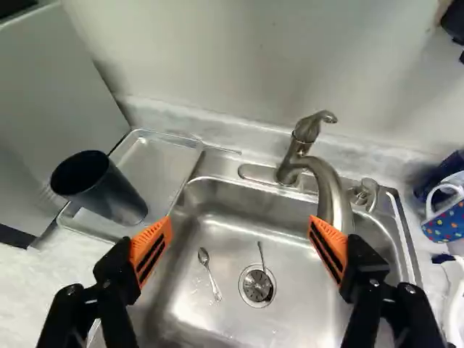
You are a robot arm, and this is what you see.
1. width check, the dark cup located at (x=105, y=190) vs 4 centimeters: is it wider
Yes.
